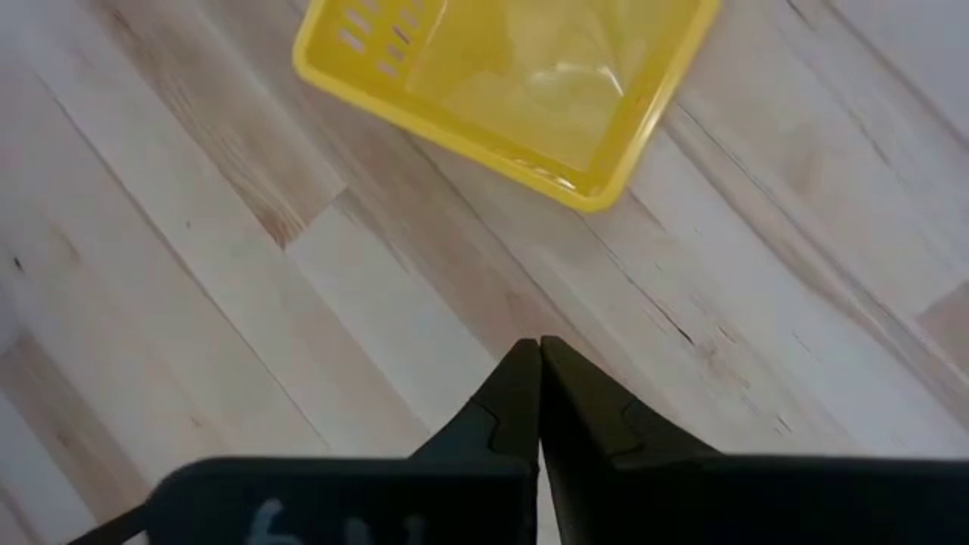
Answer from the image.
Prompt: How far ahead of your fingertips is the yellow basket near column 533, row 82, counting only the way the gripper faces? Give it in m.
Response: approximately 0.118 m

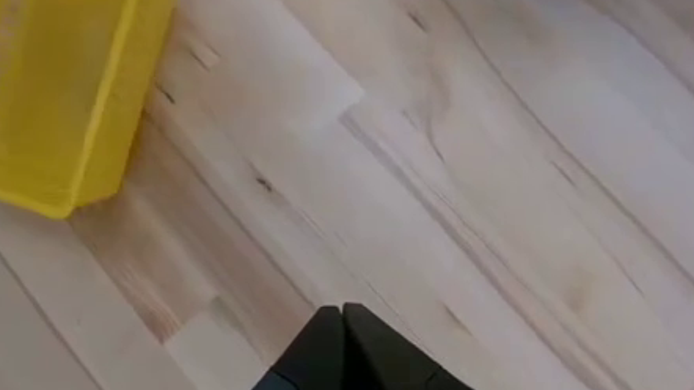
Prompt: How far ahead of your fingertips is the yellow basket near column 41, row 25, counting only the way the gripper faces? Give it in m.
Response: approximately 0.236 m

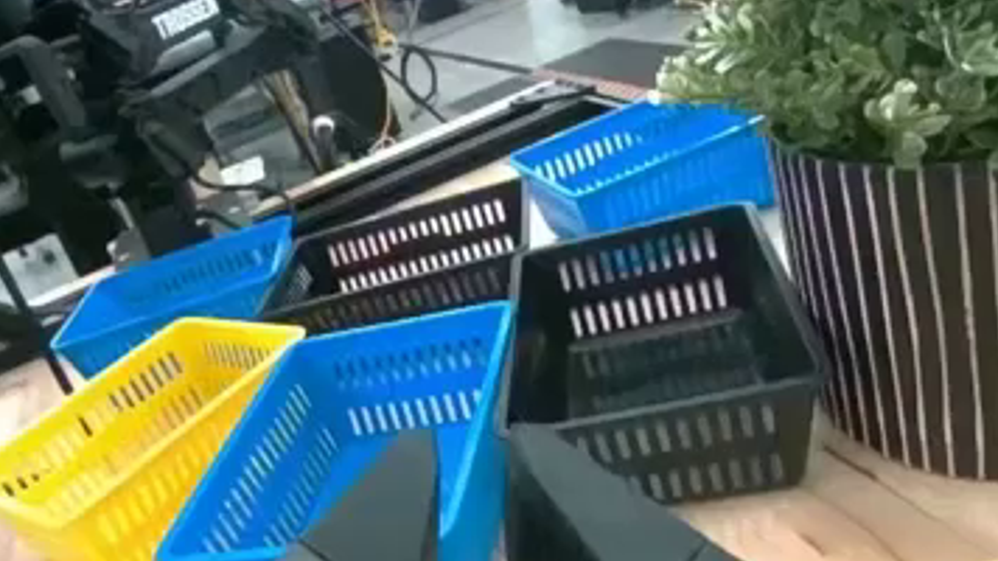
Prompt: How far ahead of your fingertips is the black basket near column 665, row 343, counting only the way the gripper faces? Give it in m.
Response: approximately 0.305 m

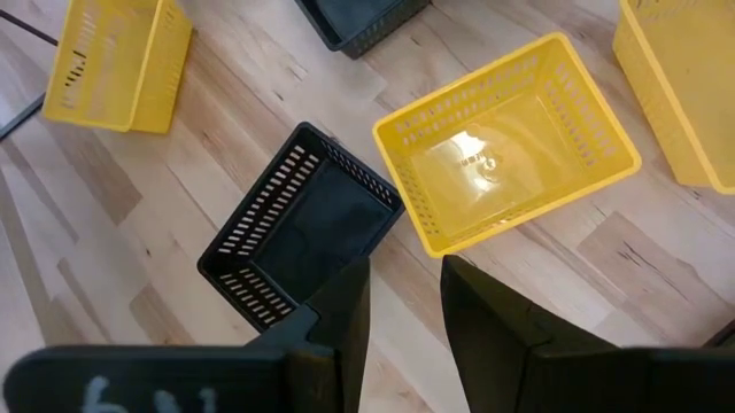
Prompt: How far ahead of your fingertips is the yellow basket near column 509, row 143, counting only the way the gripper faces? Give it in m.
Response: approximately 0.221 m

